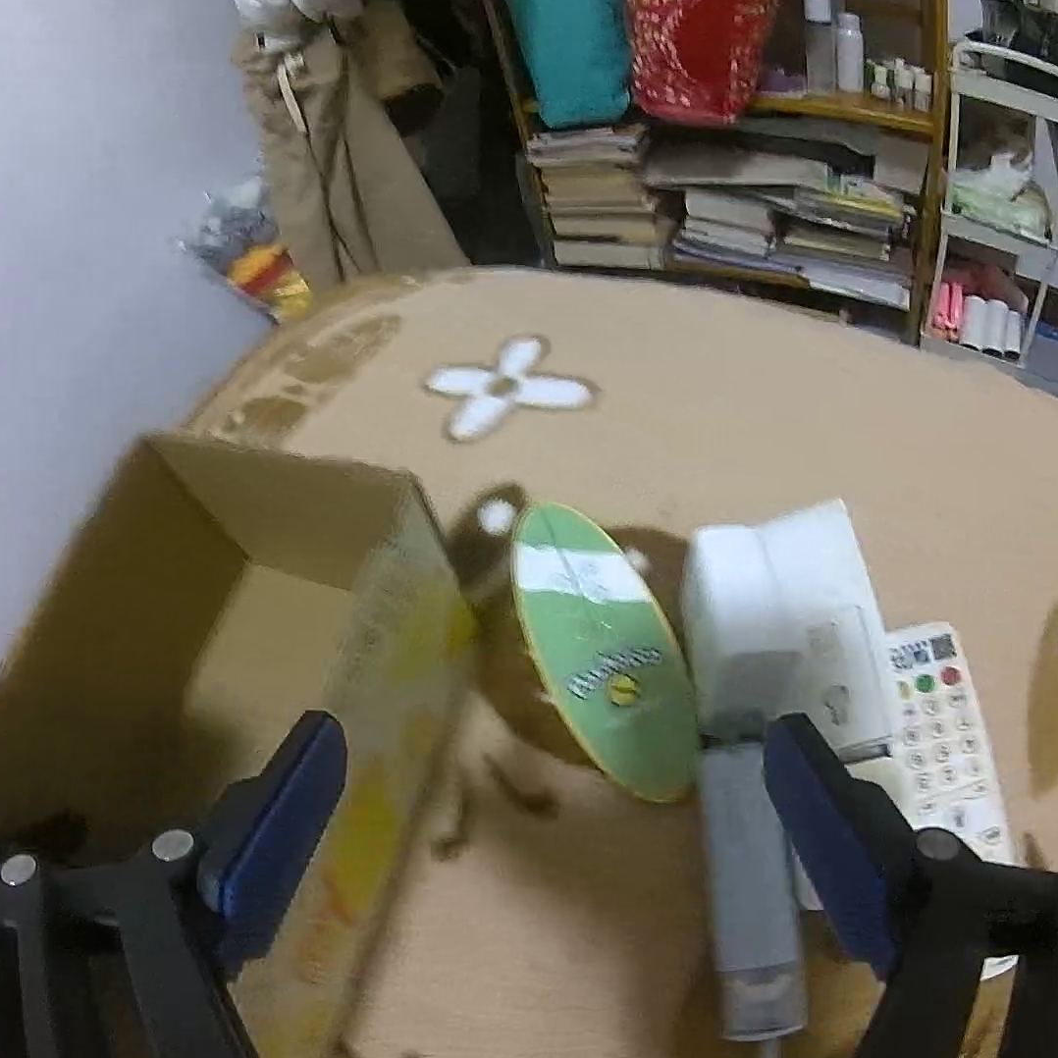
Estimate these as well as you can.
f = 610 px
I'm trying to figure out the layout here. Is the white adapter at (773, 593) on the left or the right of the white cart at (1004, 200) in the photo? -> left
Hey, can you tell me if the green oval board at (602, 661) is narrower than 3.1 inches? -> Yes
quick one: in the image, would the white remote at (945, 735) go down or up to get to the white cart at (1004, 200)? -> up
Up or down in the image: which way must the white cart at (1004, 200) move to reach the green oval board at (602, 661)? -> down
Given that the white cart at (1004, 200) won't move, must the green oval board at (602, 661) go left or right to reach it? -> right
